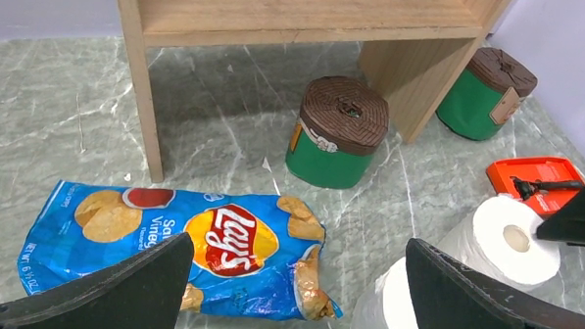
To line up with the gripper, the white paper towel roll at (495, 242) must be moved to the left in this image.
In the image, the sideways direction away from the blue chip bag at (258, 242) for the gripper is right.
